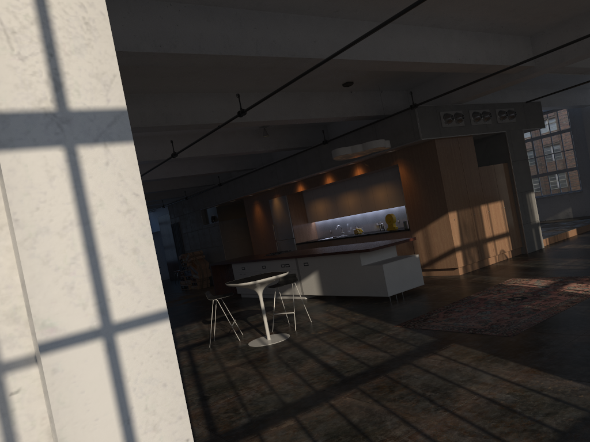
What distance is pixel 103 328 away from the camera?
1645 mm

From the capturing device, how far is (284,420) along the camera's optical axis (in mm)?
4318

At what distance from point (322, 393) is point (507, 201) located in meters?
7.82

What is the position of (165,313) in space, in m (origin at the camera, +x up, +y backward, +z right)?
(-0.28, -1.76, -0.52)

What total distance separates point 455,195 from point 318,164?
3.53m

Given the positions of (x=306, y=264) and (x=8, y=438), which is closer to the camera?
(x=8, y=438)

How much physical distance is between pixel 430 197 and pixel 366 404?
258 inches

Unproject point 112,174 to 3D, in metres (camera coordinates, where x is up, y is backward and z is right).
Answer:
(0.19, -1.70, -0.68)

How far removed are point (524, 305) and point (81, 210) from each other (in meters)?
6.14

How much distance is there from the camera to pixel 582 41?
7.96 meters

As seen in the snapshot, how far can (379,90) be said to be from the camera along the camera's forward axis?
10424 millimetres

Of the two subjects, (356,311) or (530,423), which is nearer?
(530,423)

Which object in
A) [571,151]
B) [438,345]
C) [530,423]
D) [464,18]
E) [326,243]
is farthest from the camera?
[571,151]

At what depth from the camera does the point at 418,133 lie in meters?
9.56

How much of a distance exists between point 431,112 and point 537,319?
5093mm

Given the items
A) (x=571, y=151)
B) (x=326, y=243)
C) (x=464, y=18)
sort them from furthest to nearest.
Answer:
(x=571, y=151)
(x=326, y=243)
(x=464, y=18)

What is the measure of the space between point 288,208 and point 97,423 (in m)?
12.9

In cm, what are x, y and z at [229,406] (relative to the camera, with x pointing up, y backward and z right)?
(-169, -497, -85)

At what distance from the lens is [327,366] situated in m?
5.63

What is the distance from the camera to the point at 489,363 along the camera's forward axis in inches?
187

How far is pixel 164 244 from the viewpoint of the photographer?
24.7 meters

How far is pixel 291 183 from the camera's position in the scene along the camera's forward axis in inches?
556

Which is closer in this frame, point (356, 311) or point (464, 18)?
point (464, 18)
